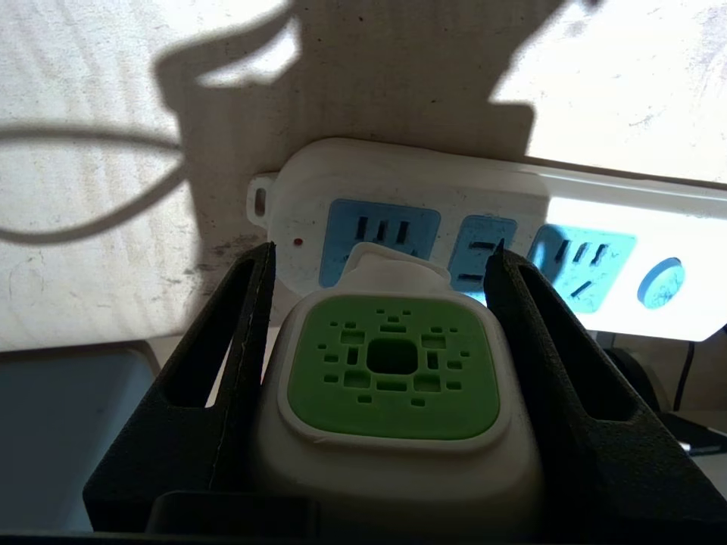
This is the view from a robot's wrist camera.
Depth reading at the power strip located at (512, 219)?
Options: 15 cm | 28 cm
15 cm
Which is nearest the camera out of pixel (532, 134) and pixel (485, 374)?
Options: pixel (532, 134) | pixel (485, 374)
pixel (485, 374)
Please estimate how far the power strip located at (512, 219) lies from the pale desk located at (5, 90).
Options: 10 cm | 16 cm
16 cm
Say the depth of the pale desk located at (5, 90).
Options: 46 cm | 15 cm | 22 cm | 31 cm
15 cm
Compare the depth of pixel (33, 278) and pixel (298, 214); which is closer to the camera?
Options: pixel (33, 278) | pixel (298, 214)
pixel (298, 214)
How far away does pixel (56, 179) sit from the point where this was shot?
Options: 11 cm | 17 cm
17 cm
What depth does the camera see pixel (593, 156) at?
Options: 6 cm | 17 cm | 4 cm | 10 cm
17 cm
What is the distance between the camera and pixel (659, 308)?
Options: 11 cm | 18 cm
18 cm
